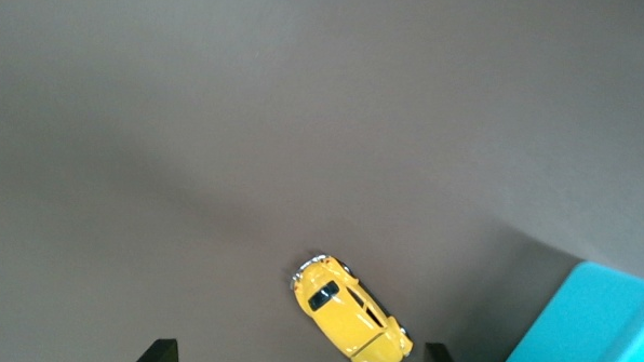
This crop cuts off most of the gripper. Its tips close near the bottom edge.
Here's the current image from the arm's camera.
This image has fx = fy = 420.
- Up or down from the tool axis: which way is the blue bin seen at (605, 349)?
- Down
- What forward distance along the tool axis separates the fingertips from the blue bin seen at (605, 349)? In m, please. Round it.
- Around 0.07 m
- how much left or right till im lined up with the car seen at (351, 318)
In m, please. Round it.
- 0.03 m to the right
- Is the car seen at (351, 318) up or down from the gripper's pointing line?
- Down
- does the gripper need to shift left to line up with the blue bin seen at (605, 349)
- No
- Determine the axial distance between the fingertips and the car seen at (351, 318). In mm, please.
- Around 140 mm
